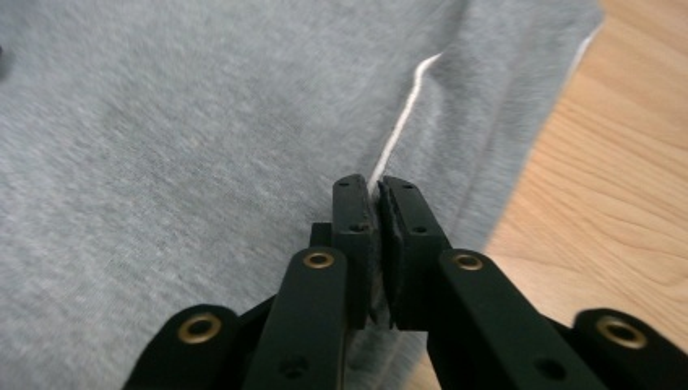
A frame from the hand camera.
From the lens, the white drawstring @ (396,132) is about 12.1 cm away.
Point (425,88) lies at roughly 13.5 cm from the camera.
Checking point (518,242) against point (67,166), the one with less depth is point (67,166).
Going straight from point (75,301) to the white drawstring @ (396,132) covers 10.4 cm.
